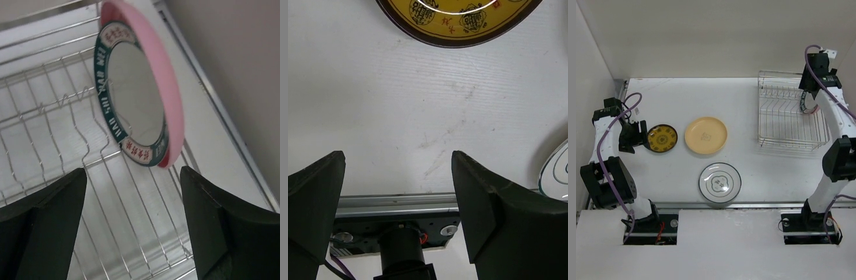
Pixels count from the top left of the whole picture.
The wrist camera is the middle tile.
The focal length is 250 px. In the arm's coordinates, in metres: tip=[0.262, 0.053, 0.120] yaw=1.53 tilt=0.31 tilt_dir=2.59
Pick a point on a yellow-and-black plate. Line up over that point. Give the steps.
Yellow-and-black plate: at (463, 2)
Where the gripper would land: (381, 78)
Error right in the picture ≈ 0.066 m
Error up in the picture ≈ 0.066 m
Picture right, in the arm's axes = (cos(yaw), sin(yaw)) = (cos(1.53), sin(1.53)) = (0.041, 0.999)
Picture up, in the arm's axes = (-sin(yaw), cos(yaw)) = (-0.999, 0.041)
Move = error right × picture right + error up × picture up = 0.066 × (0.041, 0.999) + 0.066 × (-0.999, 0.041) = (-0.063, 0.069) m
Goal = tip + move = (0.262, 0.053) + (-0.063, 0.069) = (0.199, 0.122) m
Length of the move = √((-0.063)² + 0.069²) = 0.093 m
Already lined up (within 0.02 m)? 0.093 ≥ 0.02, so no
